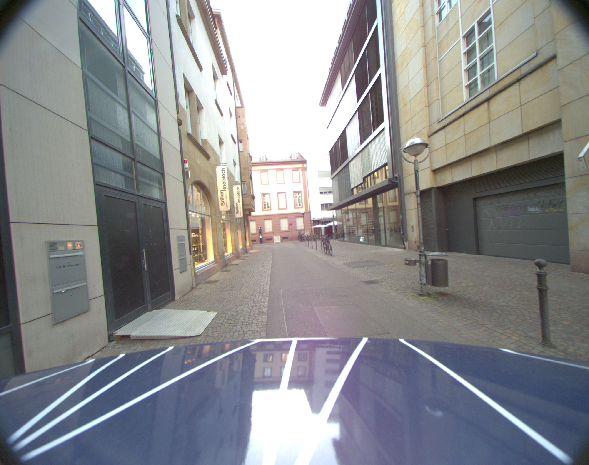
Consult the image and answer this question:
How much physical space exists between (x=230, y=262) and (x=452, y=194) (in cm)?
1146

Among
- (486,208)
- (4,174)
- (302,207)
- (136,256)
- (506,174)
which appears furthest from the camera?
(302,207)

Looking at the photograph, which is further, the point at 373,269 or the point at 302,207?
the point at 302,207

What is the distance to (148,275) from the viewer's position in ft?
13.8

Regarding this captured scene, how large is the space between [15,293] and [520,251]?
11.3 metres

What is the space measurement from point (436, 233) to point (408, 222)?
182cm

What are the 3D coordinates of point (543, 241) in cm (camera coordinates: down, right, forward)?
(21, 749, 625)

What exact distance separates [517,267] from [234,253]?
42.2ft

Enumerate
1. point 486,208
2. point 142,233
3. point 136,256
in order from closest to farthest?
point 136,256 < point 142,233 < point 486,208

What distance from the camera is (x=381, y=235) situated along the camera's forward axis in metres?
14.6

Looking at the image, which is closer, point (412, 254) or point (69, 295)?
point (69, 295)

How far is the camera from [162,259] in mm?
4745

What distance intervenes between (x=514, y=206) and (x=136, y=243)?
10.8 metres

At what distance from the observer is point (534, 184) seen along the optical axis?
6.27 meters

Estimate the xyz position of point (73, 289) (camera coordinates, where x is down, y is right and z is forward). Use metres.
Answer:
(0.69, -2.79, 2.60)

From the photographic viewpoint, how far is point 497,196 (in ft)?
24.1

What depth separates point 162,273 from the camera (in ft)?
15.6

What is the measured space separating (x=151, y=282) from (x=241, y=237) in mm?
12946

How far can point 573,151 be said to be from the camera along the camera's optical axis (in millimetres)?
4931

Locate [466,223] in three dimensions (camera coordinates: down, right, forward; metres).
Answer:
(-0.46, 7.12, 8.60)

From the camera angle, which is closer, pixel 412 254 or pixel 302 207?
pixel 412 254

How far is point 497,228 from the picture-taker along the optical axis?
7.52m

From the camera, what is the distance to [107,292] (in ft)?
10.2
